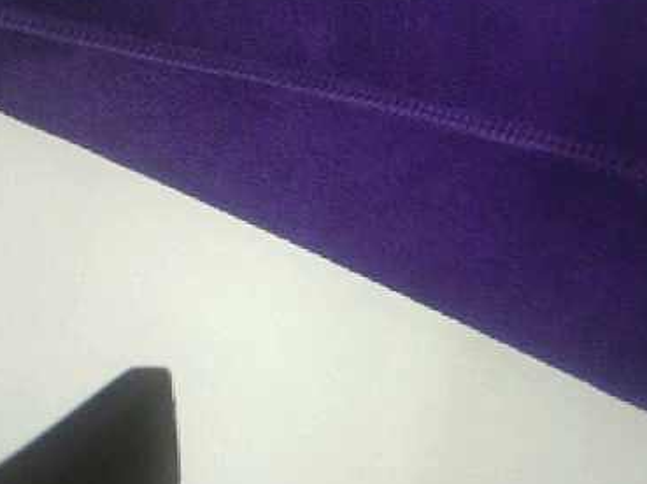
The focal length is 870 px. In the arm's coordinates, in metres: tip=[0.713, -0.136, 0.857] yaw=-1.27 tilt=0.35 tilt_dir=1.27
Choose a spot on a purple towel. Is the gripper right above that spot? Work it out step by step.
Purple towel: pixel (565, 71)
Spot straight below the gripper: (546, 264)
Offset right in the image ~ 0.002 m
Offset up in the image ~ 0.047 m
Image right, in the arm's axes = (cos(yaw), sin(yaw)) = (cos(-1.27), sin(-1.27)) = (0.296, -0.955)
Image up, in the arm's axes = (-sin(yaw), cos(yaw)) = (0.955, 0.296)
Move = offset right * image right + offset up * image up = 0.002 * (0.296, -0.955) + 0.047 * (0.955, 0.296) = (0.045, 0.012) m
New position = tip + move = (0.713, -0.136) + (0.045, 0.012) = (0.758, -0.124) m
Distance to move = sqrt(0.045**2 + 0.012**2) = 0.047 m
Lined up (within 0.02 m)? 0.047 >= 0.02, so no
